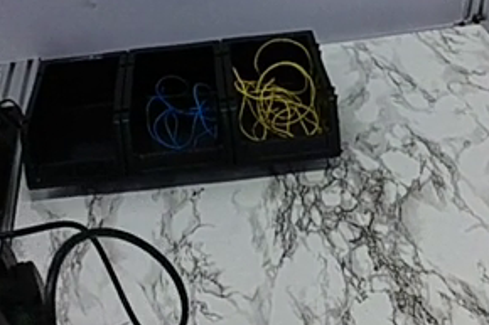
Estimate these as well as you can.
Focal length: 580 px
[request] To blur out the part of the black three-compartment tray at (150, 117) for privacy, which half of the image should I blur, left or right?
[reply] Left
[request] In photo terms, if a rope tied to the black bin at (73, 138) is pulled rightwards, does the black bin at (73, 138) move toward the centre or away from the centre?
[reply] Toward the centre
